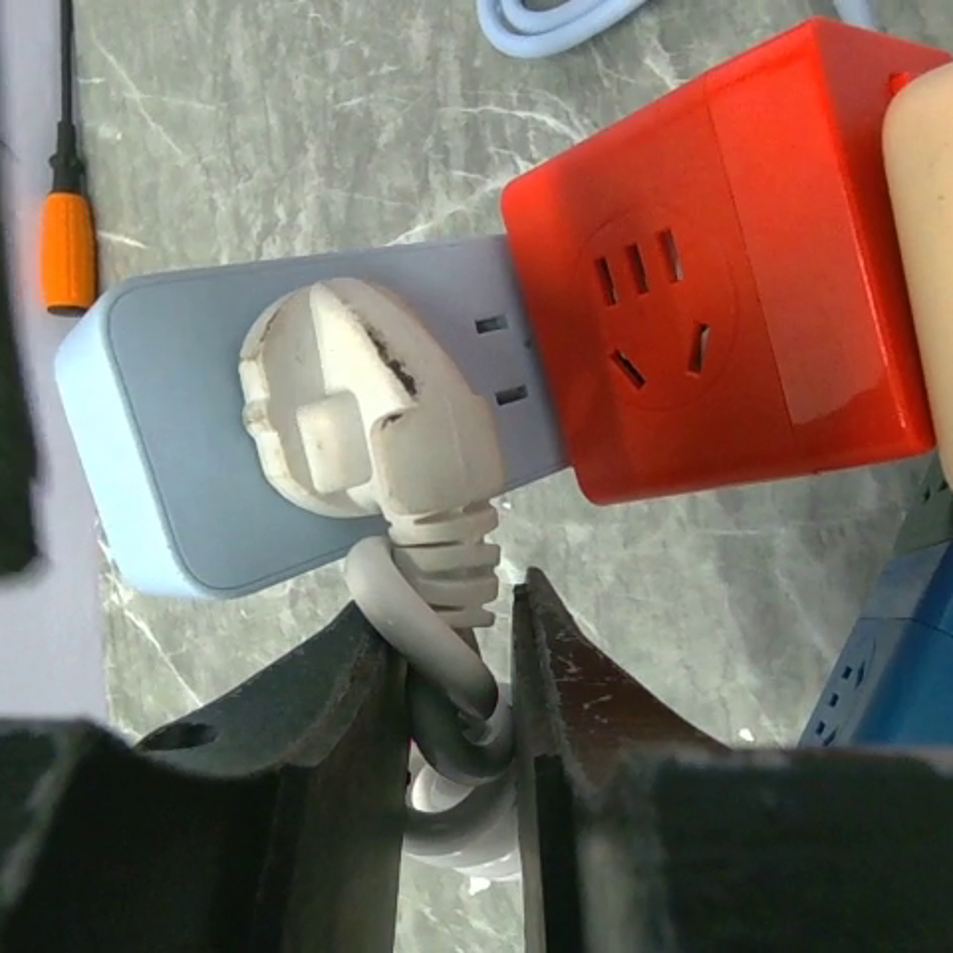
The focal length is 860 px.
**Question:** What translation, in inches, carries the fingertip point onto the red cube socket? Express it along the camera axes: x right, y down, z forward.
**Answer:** [1.3, -2.0, -1.1]

